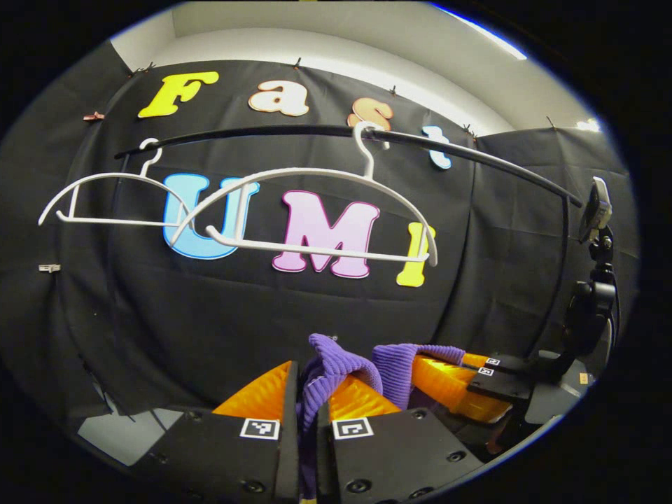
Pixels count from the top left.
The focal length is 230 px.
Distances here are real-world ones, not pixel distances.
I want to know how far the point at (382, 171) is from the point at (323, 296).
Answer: I'd say 58.5 cm.
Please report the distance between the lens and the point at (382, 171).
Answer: Roughly 81.8 cm from the viewpoint.
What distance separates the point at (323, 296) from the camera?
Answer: Looks like 77.1 cm.
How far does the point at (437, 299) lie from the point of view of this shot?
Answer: The point at (437, 299) sits about 98.6 cm away.
